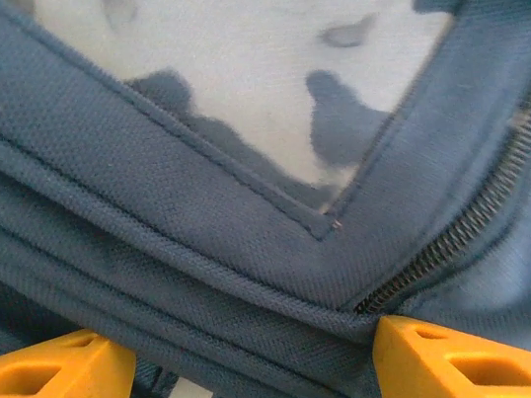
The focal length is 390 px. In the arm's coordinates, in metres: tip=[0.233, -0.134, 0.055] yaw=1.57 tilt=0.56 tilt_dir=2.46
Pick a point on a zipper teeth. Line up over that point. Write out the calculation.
Zipper teeth: pixel (463, 231)
Going straight down, the gripper lands at: (251, 335)
Error right in the image ≈ 0.047 m
Error up in the image ≈ 0.026 m
Image right, in the arm's axes = (cos(yaw), sin(yaw)) = (cos(1.57), sin(1.57)) = (0.001, 1.000)
Image up, in the arm's axes = (-sin(yaw), cos(yaw)) = (-1.000, 0.001)
Move = error right · image right + error up · image up = 0.047 · (0.001, 1.000) + 0.026 · (-1.000, 0.001) = (-0.026, 0.047) m
Goal = tip + move = (0.233, -0.134) + (-0.026, 0.047) = (0.207, -0.087) m
Distance to move = √((-0.026)² + 0.047²) = 0.054 m
Already lined up (within 0.02 m)? 0.054 ≥ 0.02, so no
